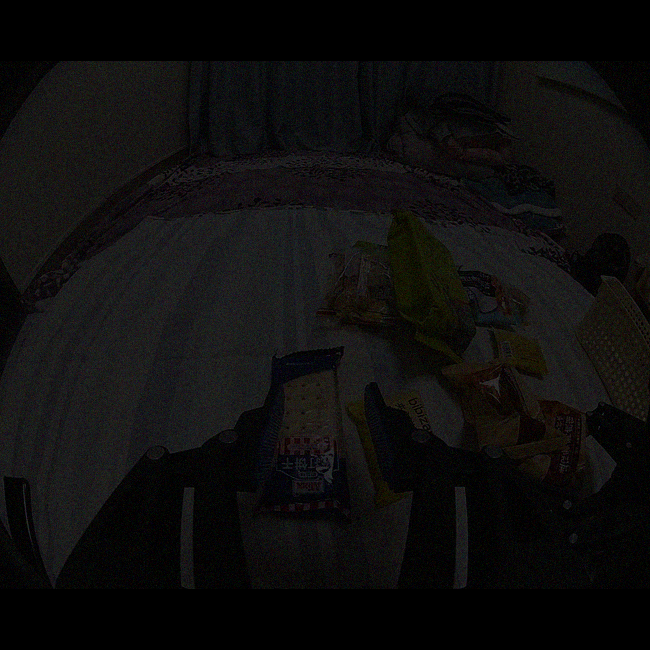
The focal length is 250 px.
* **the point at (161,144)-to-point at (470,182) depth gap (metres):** 0.250
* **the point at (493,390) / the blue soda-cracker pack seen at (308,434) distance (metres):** 0.138
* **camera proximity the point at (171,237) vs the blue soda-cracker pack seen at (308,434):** blue soda-cracker pack seen at (308,434)
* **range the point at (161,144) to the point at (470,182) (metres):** 1.516
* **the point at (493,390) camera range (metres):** 0.151
